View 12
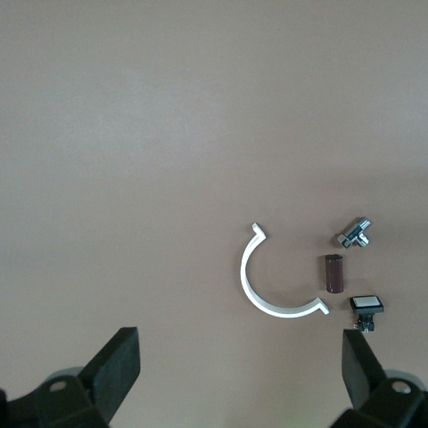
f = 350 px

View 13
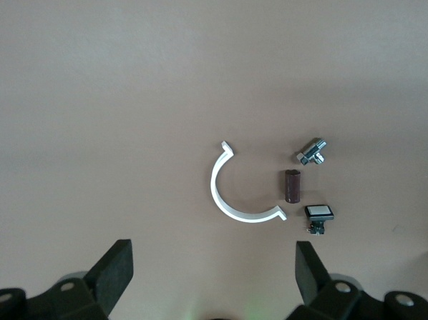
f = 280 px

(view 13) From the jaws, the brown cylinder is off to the right as seen in the photo.
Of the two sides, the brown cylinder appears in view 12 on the right.
